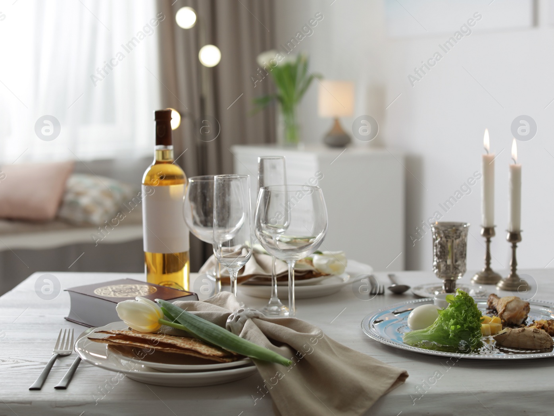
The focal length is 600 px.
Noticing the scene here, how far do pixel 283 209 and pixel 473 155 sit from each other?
6.05 feet

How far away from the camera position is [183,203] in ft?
3.60

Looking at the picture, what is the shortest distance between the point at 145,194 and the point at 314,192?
0.36 metres

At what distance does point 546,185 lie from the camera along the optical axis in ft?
7.12

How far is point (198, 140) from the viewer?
3985 millimetres

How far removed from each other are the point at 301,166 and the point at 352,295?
1.89 metres

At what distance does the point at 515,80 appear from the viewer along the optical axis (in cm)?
228

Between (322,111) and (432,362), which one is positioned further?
(322,111)

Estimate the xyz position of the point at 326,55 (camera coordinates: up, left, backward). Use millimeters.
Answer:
(939, -301, -3672)

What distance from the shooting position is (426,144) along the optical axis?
2847mm

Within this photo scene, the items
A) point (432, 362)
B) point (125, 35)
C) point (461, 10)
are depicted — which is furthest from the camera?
point (125, 35)

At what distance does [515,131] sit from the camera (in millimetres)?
2293

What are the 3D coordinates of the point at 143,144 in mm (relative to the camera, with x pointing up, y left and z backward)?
(417, 886, -3973)

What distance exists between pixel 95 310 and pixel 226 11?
10.9 feet

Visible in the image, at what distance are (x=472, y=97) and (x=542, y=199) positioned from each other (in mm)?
560

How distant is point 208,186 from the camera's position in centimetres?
107

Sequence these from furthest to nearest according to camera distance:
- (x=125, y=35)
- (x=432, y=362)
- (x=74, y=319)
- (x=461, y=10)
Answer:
(x=125, y=35)
(x=461, y=10)
(x=74, y=319)
(x=432, y=362)

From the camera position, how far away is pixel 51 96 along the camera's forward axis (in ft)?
12.0

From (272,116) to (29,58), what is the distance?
160 centimetres

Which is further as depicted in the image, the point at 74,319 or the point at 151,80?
the point at 151,80

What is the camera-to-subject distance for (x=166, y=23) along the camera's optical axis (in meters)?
3.85

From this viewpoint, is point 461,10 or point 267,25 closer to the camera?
point 461,10

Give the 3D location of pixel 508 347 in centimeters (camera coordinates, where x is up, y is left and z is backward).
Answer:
(-19, -32, -82)
